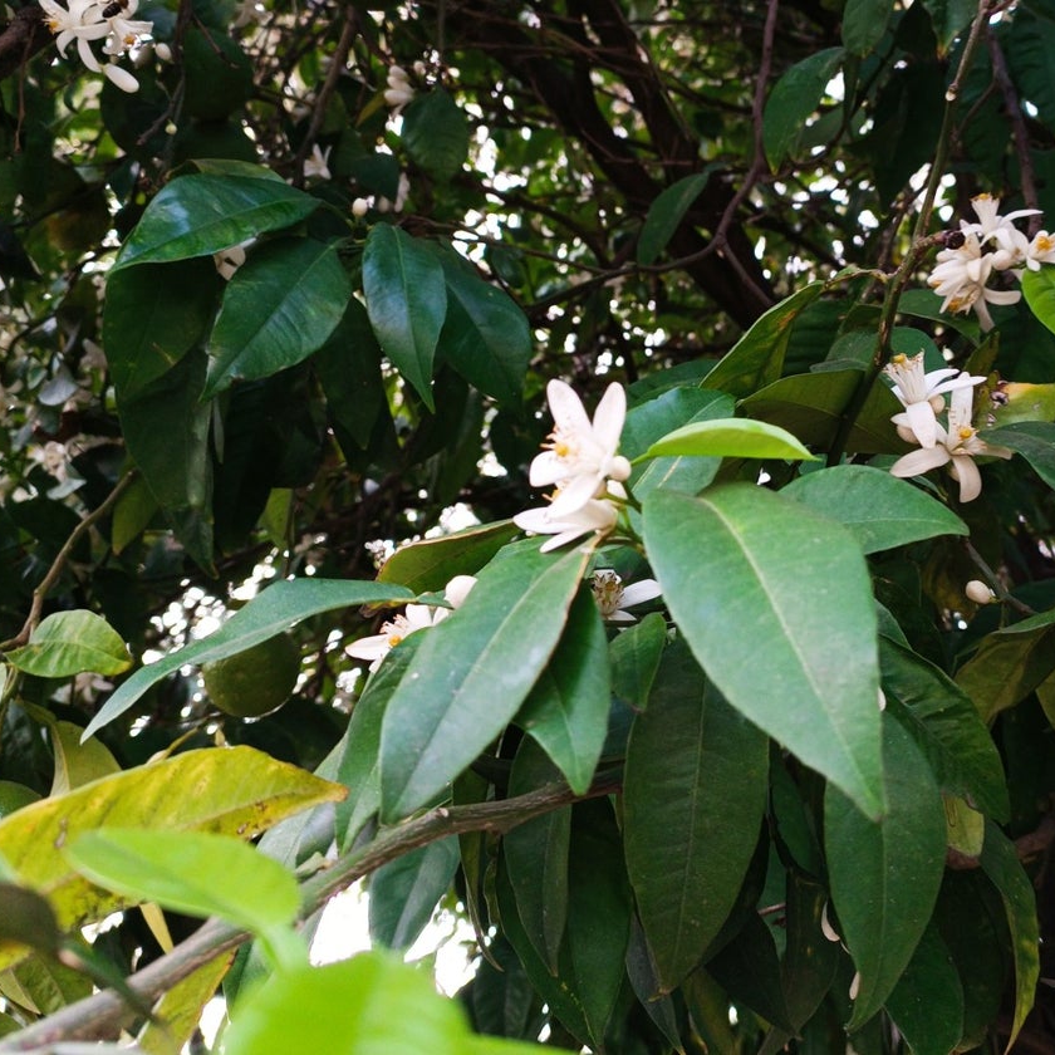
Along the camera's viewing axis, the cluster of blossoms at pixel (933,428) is 68.0 centimeters out.
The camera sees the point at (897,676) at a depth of 60.1 centimeters.
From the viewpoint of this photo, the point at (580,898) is 60.6 centimeters away.
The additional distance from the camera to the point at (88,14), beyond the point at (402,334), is 12.3 centimeters.
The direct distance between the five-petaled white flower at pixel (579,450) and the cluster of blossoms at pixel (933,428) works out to 15.4 centimeters.
